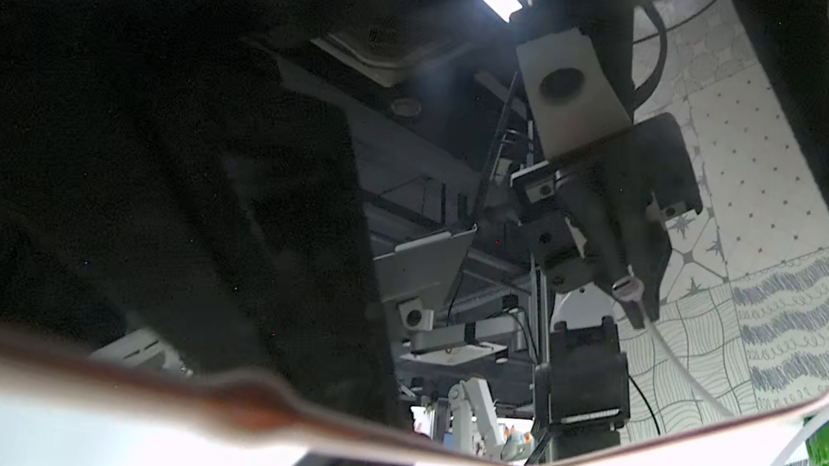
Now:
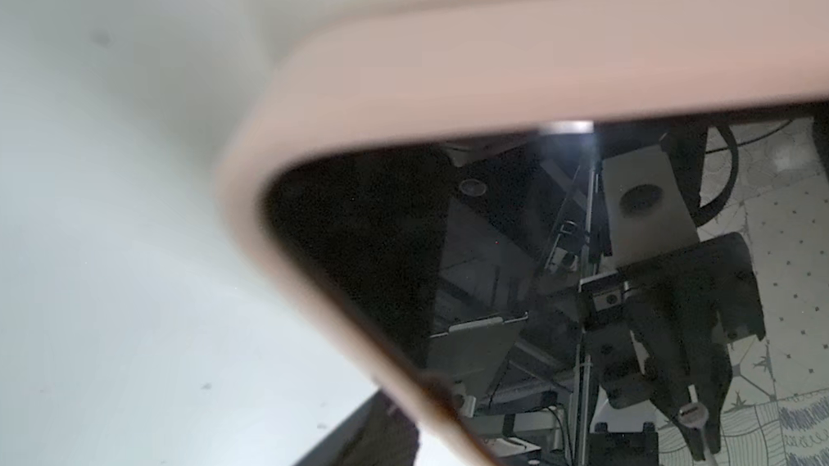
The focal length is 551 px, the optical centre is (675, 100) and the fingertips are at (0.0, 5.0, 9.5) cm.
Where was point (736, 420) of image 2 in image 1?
[692, 304]
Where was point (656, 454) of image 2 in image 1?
[617, 343]
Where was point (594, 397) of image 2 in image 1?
[552, 297]
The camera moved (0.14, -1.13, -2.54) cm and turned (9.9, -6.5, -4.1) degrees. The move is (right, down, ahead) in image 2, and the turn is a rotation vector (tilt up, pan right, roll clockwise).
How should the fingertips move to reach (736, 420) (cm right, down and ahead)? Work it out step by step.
Match in image 1: (692, 304)
Lens distortion: small
Corrected for the turn = (692, 304) rotated by (-9.9, 6.5, 4.1) degrees = (740, 427)
Disparity in y = 427 - 420 = 7 px, too small to triangulate
Depth ≈ 9.6 cm
Right of the camera ≈ 1.1 cm
Down from the camera ≈ 5.2 cm
Offset = (right, down, depth) - fingertips = (1.1, 5.2, 9.6) - (0.0, 5.0, 9.5) = (1.1, 0.2, 0.1) cm
If I closed now, would that point be between the fingertips? yes
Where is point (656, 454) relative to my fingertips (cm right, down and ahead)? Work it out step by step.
Match in image 1: (617, 343)
Lens distortion: small, but non-square pixels can throw off triangulation
Depth ≈ 10.2 cm
Right of the camera ≈ -0.4 cm
Down from the camera ≈ 6.2 cm
Offset = (right, down, depth) - fingertips = (-0.4, 6.2, 10.2) - (0.0, 5.0, 9.5) = (-0.4, 1.2, 0.7) cm
If I closed now, would that point be between the fingertips? maybe
